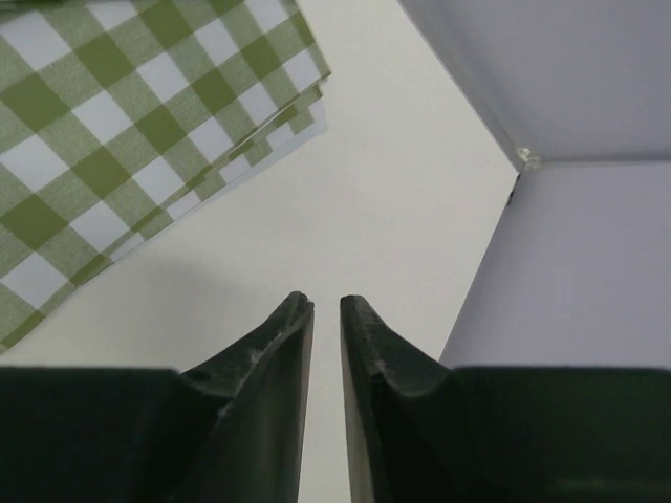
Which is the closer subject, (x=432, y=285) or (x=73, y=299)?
(x=73, y=299)

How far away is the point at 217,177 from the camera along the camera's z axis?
30.3 cm

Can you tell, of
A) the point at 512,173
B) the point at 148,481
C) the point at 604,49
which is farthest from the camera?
the point at 512,173

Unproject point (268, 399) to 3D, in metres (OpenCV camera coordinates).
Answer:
(-0.011, 0.025, 0.070)

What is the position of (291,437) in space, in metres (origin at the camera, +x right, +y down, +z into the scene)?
(-0.011, 0.048, 0.107)

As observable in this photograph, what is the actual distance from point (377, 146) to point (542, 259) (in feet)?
0.915

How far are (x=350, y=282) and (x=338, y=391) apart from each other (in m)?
0.109

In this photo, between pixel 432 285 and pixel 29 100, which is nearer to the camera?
pixel 29 100

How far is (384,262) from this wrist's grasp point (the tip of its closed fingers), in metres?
0.276

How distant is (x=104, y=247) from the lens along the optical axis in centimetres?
26.2

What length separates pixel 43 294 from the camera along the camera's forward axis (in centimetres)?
23.9

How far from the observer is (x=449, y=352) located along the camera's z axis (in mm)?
536

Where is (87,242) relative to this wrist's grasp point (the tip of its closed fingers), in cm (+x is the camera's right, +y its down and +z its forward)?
(-15.3, -2.5, 10.5)

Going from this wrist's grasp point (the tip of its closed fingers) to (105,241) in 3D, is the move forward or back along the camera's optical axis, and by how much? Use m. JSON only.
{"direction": "forward", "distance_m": 0.112}

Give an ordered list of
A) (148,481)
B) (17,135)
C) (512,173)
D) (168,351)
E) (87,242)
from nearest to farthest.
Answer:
(148,481) → (17,135) → (87,242) → (168,351) → (512,173)

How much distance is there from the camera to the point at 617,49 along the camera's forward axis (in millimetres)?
385

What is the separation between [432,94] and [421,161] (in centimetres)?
7.1

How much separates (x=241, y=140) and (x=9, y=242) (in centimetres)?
15.9

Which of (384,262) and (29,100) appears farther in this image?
(384,262)

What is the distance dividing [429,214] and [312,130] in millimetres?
172

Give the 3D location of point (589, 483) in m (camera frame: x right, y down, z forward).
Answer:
(0.018, 0.016, 0.028)

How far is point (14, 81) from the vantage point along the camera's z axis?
22.1 cm

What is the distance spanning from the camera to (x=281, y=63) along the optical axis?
316 mm

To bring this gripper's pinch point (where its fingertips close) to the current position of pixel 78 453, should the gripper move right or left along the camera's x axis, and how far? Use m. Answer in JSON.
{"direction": "left", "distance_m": 0.016}

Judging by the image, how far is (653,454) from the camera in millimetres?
29

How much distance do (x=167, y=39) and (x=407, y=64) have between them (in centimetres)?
23.2

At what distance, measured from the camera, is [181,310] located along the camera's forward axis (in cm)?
30.1
